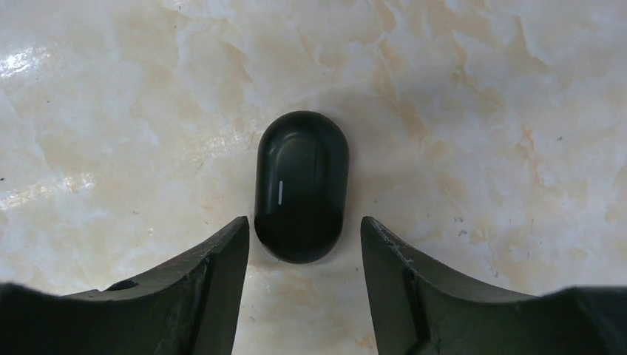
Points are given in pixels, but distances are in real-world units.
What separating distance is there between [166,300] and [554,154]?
0.17m

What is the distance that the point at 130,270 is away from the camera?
0.17 m

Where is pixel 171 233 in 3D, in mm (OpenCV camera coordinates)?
(-72, 27, 161)

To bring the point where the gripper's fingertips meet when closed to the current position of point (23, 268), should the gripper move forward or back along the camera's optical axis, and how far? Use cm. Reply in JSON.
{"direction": "forward", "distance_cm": 1.9}

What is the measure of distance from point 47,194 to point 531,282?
247 mm

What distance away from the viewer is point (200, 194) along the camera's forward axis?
0.16 metres

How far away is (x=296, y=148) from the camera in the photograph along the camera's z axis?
0.427 ft

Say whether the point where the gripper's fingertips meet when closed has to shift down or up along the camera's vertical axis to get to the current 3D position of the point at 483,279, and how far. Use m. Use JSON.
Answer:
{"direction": "down", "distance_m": 0.029}

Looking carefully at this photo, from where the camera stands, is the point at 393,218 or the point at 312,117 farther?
the point at 393,218

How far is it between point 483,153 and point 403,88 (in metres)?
0.05

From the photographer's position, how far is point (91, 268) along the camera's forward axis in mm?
166

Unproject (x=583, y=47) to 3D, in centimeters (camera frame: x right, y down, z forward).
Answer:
(11.9, -5.8, 13.9)

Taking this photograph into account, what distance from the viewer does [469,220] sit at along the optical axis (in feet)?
0.50

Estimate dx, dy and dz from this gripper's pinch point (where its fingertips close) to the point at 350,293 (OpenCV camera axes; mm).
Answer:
(22, 37, 13)

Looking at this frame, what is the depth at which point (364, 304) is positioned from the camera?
0.16m

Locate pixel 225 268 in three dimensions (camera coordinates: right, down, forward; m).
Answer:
(-0.028, 0.029, 0.103)

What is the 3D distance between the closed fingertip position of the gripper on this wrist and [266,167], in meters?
0.03

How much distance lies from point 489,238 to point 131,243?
17.9 cm

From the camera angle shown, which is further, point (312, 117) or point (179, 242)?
point (179, 242)

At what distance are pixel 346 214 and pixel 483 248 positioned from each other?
6.9 cm

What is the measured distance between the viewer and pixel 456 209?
0.15 meters

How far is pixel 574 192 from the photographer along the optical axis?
0.488 ft

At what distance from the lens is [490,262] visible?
0.511ft

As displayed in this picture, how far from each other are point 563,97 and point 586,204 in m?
0.05
